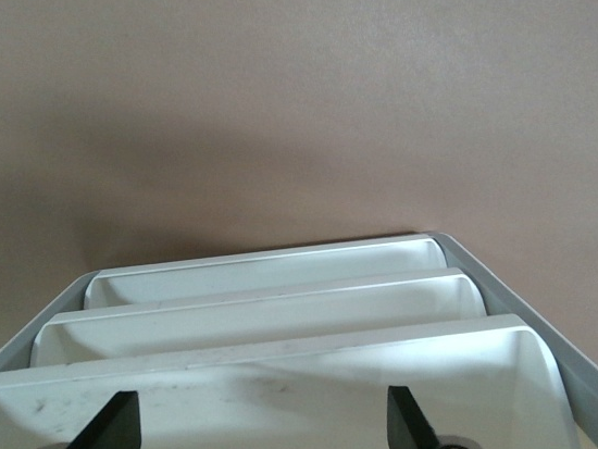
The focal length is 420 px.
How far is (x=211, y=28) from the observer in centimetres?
27.5

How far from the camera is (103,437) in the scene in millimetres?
118

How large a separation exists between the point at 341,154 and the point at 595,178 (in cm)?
19.5

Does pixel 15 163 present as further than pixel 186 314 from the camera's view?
Yes

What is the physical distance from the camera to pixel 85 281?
311 millimetres

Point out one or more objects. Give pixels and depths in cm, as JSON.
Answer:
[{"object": "uppermost shallow white plastic drawer", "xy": [266, 387], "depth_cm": 18.0}]

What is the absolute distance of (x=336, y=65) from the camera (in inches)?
11.27

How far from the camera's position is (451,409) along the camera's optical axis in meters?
0.188

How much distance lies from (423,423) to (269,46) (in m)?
0.244

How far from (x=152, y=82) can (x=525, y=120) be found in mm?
262

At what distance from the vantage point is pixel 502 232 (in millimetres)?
332

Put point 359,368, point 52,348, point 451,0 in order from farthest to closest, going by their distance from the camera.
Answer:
point 451,0, point 52,348, point 359,368

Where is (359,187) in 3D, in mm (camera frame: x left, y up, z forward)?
(-45, 27, 315)

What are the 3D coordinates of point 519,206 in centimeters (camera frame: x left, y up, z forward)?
(-16.9, 1.4, 32.6)

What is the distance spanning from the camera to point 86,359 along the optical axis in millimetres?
249

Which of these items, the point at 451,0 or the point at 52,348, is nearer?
the point at 52,348

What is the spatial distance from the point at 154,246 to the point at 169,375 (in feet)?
0.536

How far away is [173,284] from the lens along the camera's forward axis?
0.314 meters
